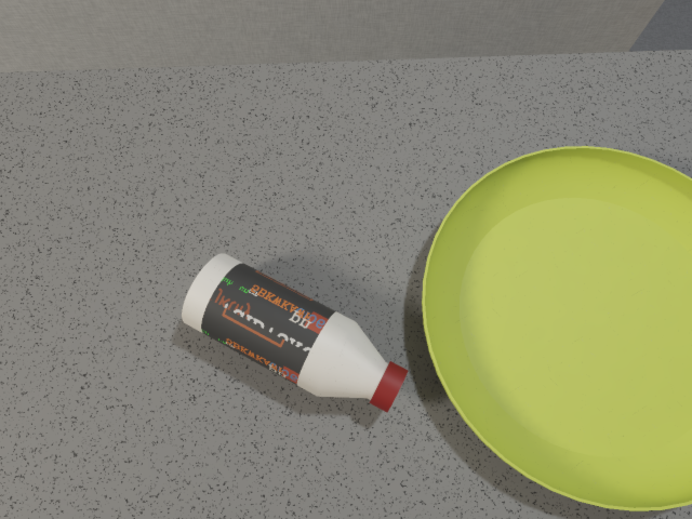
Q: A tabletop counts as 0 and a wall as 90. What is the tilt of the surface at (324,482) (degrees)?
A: 0 degrees.
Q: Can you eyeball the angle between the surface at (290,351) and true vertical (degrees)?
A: 61 degrees.
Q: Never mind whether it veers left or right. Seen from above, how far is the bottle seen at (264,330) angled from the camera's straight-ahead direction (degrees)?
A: 63 degrees.
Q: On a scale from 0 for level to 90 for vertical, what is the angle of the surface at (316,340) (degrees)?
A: 1 degree.
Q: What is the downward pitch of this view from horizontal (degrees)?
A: 70 degrees.
